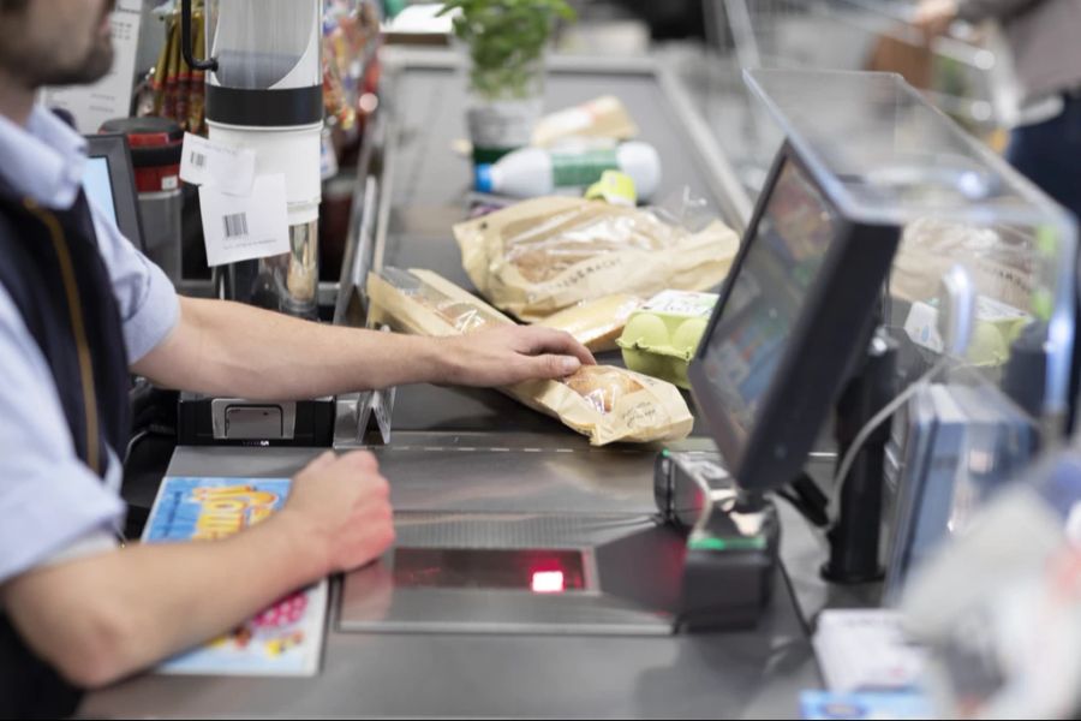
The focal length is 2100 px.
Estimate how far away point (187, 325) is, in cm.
199.1
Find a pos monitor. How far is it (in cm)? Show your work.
Location: (786, 328)
Endpoints: (742, 494), (822, 191)
Size in the image = √((822 - 742)² + (494 - 191)²) = 313 px
Physical size ≈ 25.0 cm
Depth = focal length · physical size / size in the image = 2100 · 25.0 / 313 = 167.7 cm
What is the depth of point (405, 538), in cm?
183.7
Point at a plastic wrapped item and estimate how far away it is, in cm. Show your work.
Location: (560, 400)
Endpoints: (368, 278), (685, 436)
Size in the image = √((685 - 368)² + (436 - 278)²) = 354 px
Physical size ≈ 35.3 cm
Depth = focal length · physical size / size in the image = 2100 · 35.3 / 354 = 209.4 cm
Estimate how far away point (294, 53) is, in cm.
210.2
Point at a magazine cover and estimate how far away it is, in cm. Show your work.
Location: (273, 625)
Endpoints: (196, 478), (280, 673)
Size in the image = √((280 - 196)² + (673 - 478)²) = 212 px
Physical size ≈ 17.3 cm
Depth = focal length · physical size / size in the image = 2100 · 17.3 / 212 = 171.4 cm
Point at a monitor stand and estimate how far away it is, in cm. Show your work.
Location: (865, 466)
Endpoints: (850, 582), (879, 329)
Size in the image = √((879 - 850)² + (582 - 329)²) = 255 px
Physical size ≈ 21.2 cm
Depth = focal length · physical size / size in the image = 2100 · 21.2 / 255 = 174.6 cm
